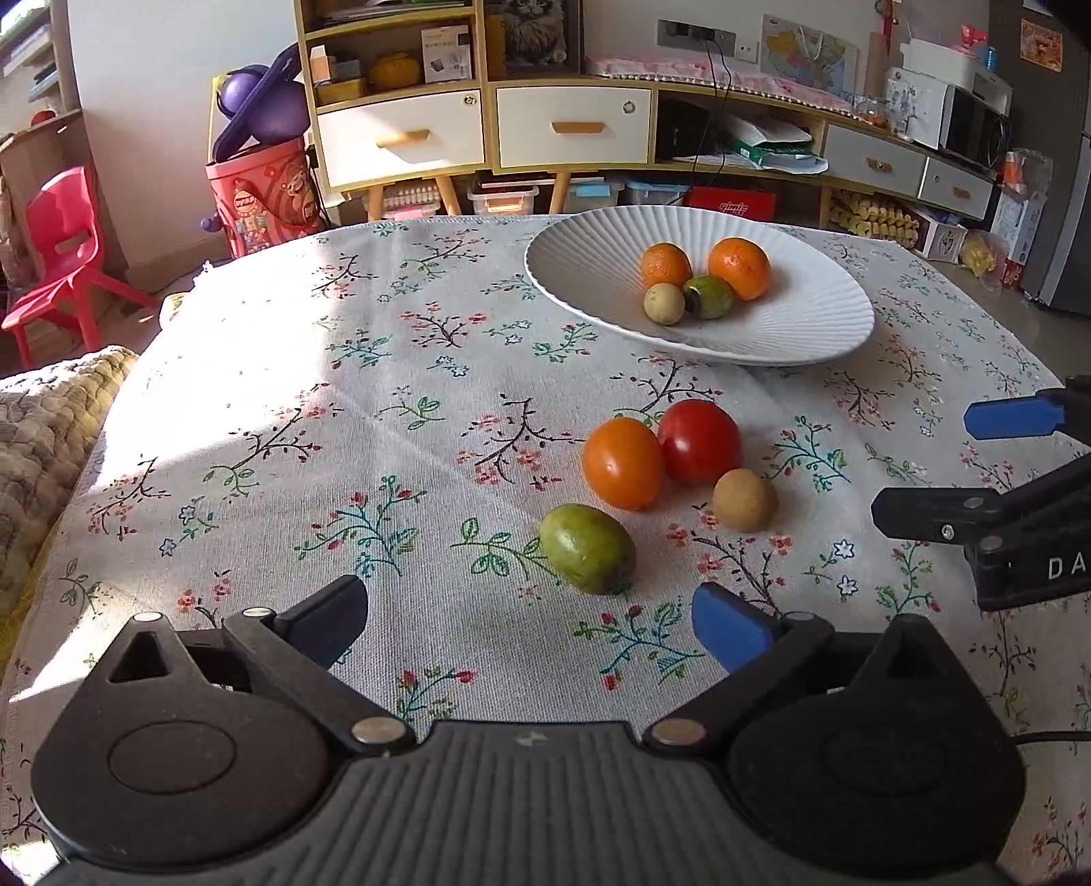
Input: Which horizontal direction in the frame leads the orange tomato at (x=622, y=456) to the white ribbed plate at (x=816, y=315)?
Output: right
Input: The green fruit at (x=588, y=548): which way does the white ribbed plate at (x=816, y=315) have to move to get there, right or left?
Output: left
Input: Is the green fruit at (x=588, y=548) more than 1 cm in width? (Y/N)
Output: Y
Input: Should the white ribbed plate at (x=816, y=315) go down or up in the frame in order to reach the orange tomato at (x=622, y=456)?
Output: down
